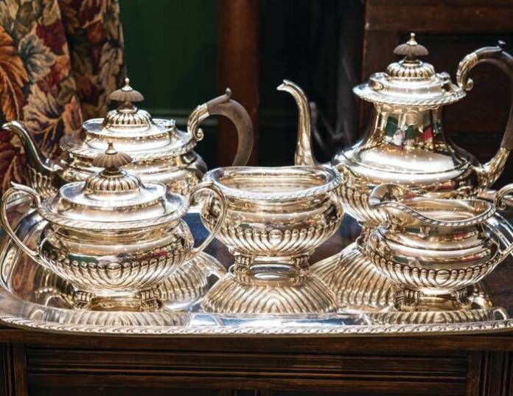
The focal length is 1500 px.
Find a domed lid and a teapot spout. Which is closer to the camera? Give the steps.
Domed lid: pixel (113, 200), depth ≈ 141.0 cm
Teapot spout: pixel (302, 124), depth ≈ 168.2 cm
Comparison: 141.0 < 168.2
Answer: domed lid
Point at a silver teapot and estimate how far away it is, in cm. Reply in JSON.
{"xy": [137, 142], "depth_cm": 160.8}
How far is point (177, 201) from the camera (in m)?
1.448
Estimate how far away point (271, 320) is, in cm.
140.5
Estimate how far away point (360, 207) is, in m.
1.596
